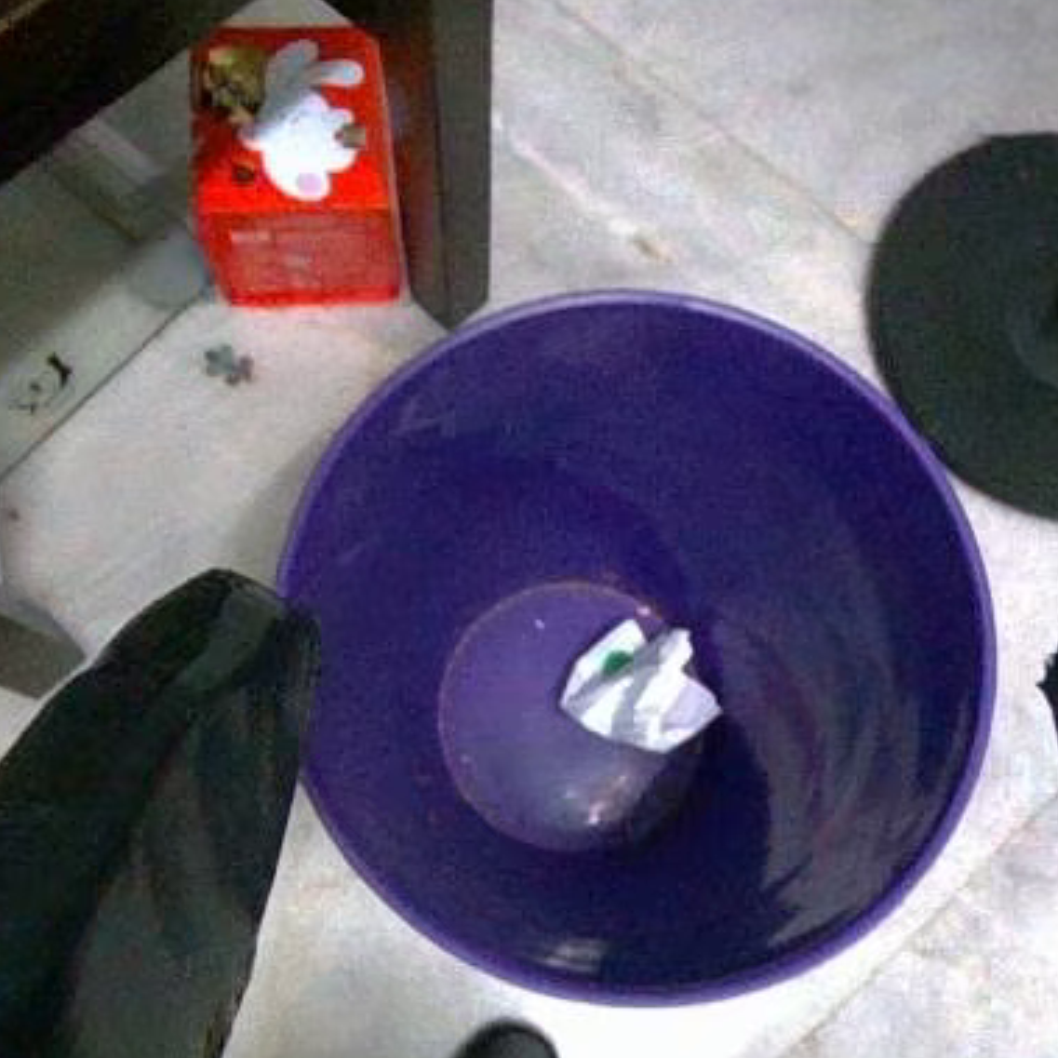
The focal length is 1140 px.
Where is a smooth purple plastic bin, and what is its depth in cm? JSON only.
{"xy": [897, 769], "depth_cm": 46.7}
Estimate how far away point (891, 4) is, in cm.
81.9
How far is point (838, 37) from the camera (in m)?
0.809
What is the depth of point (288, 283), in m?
0.696
